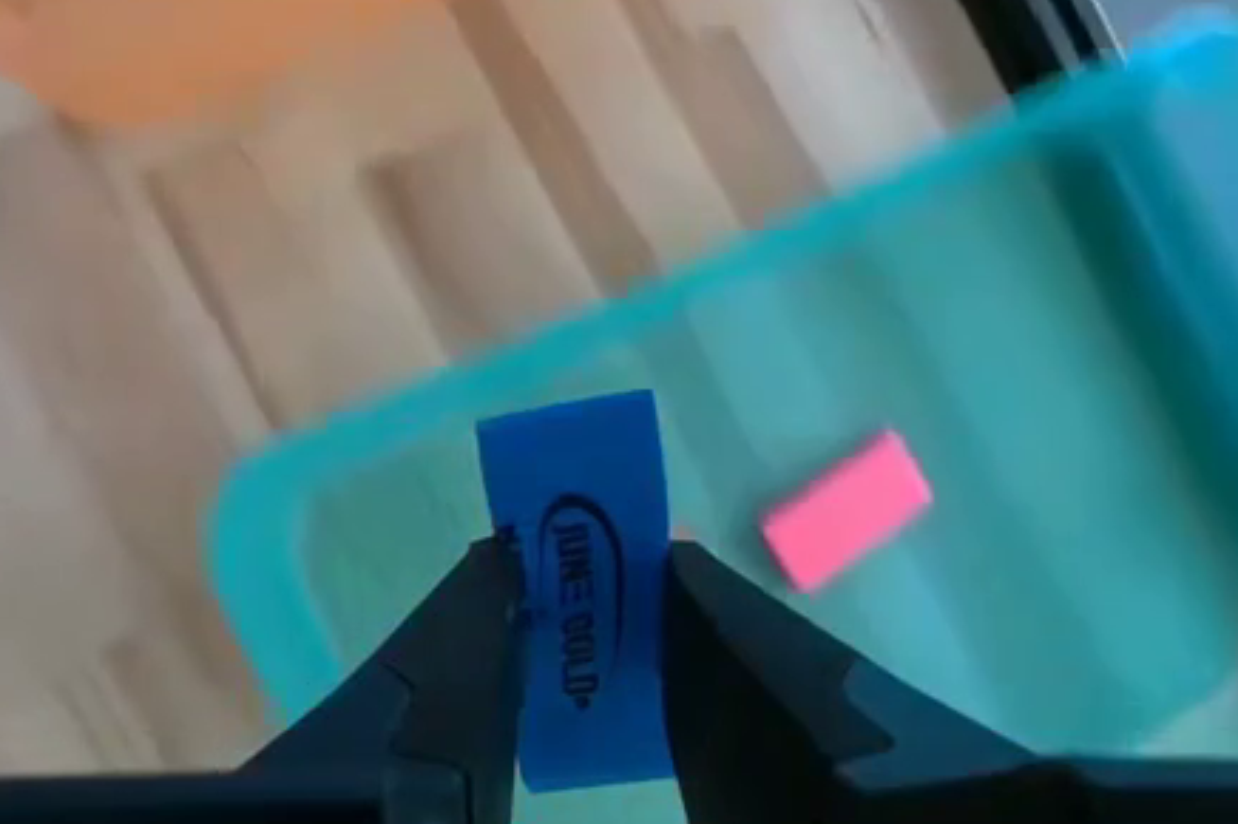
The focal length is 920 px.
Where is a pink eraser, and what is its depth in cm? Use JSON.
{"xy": [850, 507], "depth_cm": 24.4}
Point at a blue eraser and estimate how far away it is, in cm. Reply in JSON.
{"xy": [574, 527], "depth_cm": 9.9}
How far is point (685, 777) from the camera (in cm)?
9.0
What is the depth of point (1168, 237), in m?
0.247
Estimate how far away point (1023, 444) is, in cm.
26.2
